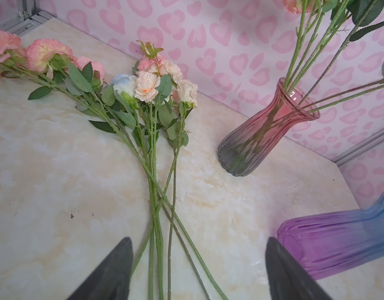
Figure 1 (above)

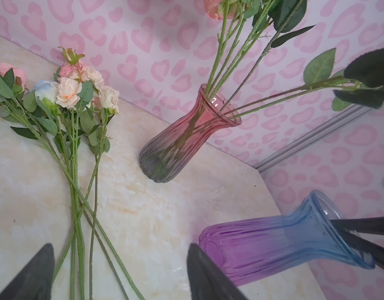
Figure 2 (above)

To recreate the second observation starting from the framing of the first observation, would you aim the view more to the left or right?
Right
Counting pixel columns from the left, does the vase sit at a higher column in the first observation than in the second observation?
Yes
